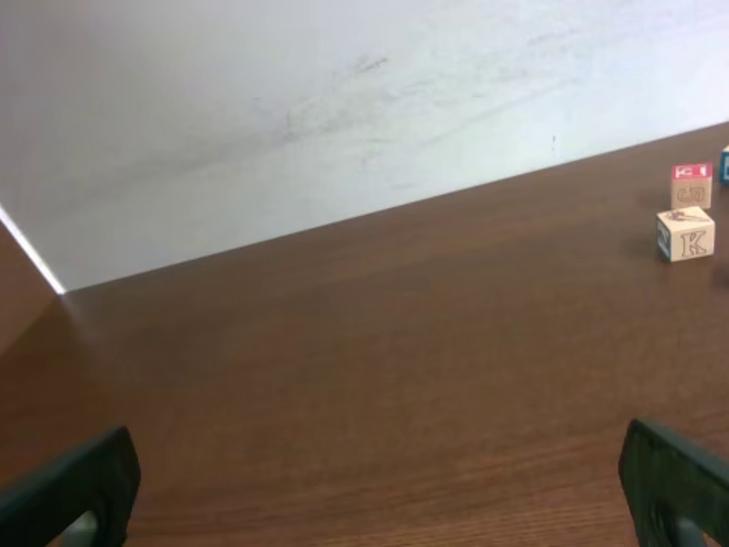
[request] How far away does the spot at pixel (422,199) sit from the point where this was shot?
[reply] 24.4 in
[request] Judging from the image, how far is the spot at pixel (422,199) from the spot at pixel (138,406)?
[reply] 15.3 in
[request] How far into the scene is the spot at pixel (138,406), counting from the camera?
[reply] 17.0 in
